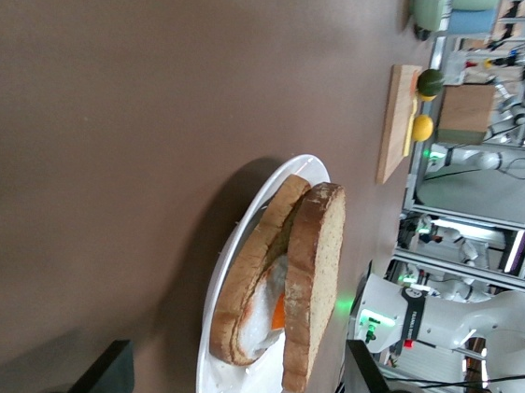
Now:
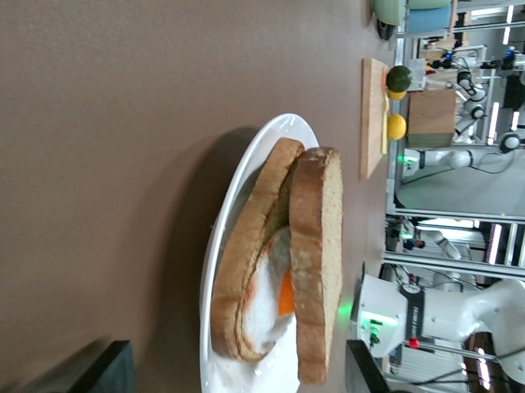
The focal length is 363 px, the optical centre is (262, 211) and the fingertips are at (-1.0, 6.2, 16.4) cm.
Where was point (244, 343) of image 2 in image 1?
[237, 351]
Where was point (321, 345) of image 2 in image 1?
[304, 362]
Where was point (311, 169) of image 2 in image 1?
[312, 212]
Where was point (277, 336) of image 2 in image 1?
[269, 344]
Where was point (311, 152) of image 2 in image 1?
[316, 192]
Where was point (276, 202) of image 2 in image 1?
[279, 234]
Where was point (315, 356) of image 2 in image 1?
[298, 369]
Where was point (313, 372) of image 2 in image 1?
[295, 383]
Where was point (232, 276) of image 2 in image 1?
[232, 297]
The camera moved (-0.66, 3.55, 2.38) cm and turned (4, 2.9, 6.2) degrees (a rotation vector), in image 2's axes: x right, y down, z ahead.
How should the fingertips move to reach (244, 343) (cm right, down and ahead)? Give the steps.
Match in image 1: (237, 351)
Lens distortion: small
Corrected for the turn = (237, 351) rotated by (-4, -2.9, -6.2) degrees = (235, 385)
Shift in y = 385 - 343 = 42 px
Pixels from centre = 385 - 211 = 174 px
Depth = (focal length × move down - pixels from centre × move ahead) / shift = (363 × 3.55 - 174 × 2.38) / 42 = (1288.65 - 414.12) / 42 = 874.53 / 42 = 20.8 cm
Right of the camera = (x - centre x) × depth / focal length = (244 - 262) × 20.8 / 363 = -1.0 cm
Down from the camera = (y - centre y) × depth / focal length = (343 - 211) × 20.8 / 363 = 7.6 cm
From the fingertips = (right, down, depth) - fingertips = (-1.0, 7.6, 20.8) - (-1.0, 6.2, 16.4) = (0.0, 1.4, 4.4) cm
Would closing now pinch that exact spot? no
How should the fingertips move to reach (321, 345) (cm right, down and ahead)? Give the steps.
Match in image 1: (304, 362)
Lens distortion: small
Corrected for the turn = (304, 362) rotated by (-4, -2.9, -6.2) degrees = (304, 387)
Shift in y = 387 - 345 = 42 px
Pixels from centre = 387 - 211 = 176 px
Depth = (focal length × move down - pixels from centre × move ahead) / shift = (363 × 3.55 - 176 × 2.38) / 42 = (1288.65 - 418.88) / 42 = 869.77 / 42 = 20.7 cm
Right of the camera = (x - centre x) × depth / focal length = (321 - 262) × 20.7 / 363 = 3.4 cm
Down from the camera = (y - centre y) × depth / focal length = (345 - 211) × 20.7 / 363 = 7.6 cm
From the fingertips = (right, down, depth) - fingertips = (3.4, 7.6, 20.7) - (-1.0, 6.2, 16.4) = (4.4, 1.4, 4.3) cm
Would closing now pinch that exact spot? no
